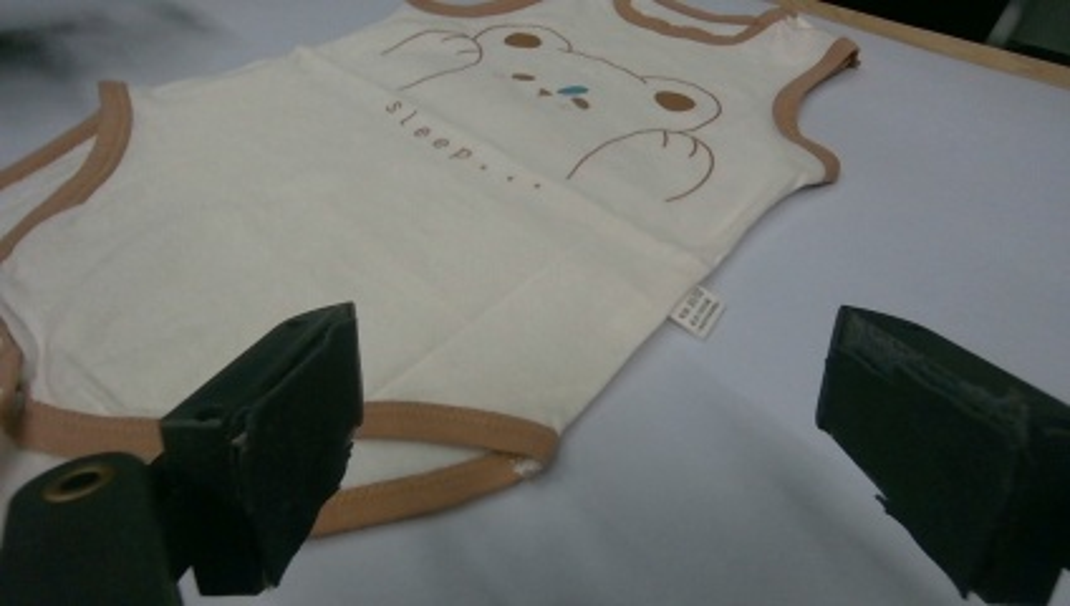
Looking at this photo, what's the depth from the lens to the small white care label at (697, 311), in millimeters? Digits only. 181
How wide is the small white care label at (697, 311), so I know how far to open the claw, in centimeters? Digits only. 1.3
